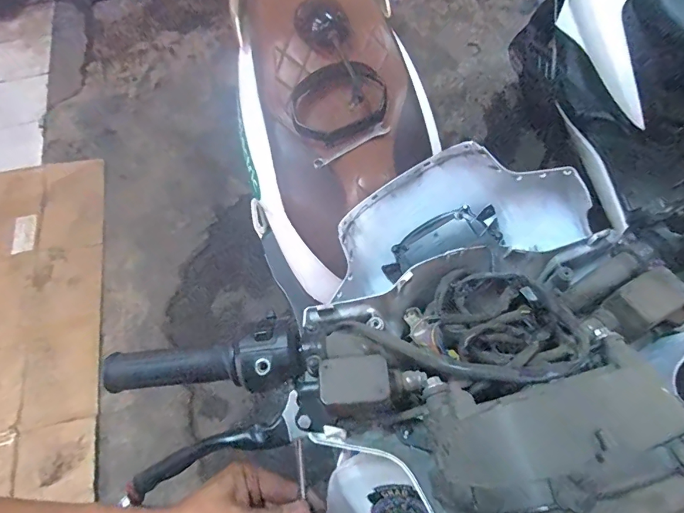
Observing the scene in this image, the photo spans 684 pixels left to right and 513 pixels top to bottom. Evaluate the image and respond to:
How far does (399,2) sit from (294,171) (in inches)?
67.13

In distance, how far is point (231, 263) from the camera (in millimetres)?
1463

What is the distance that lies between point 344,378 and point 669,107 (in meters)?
1.311

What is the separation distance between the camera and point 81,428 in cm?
118.9

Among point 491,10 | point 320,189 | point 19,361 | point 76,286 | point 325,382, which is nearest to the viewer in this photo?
point 325,382

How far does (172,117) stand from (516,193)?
166.2cm

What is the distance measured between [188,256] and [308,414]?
50.68 inches

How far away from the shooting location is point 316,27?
80.1cm

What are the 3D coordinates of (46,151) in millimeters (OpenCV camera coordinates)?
(-1190, -424, 1681)

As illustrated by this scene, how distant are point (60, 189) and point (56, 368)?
731 mm

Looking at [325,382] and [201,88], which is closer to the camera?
[325,382]

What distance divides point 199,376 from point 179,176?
151.0 centimetres

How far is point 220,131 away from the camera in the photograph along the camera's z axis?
5.799 feet

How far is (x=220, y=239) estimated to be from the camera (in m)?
1.543

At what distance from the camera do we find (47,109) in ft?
5.806

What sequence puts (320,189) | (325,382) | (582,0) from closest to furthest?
(325,382)
(320,189)
(582,0)

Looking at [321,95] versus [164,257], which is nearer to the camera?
[321,95]

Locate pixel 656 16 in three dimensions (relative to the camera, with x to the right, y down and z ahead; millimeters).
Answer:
(858, -655, 1138)

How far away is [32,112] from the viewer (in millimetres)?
1770

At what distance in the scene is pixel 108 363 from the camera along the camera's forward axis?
0.374 meters

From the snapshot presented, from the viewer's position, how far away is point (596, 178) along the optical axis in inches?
47.25

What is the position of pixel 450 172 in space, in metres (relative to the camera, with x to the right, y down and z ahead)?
(0.146, -0.113, 0.564)

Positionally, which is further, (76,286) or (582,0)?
(76,286)
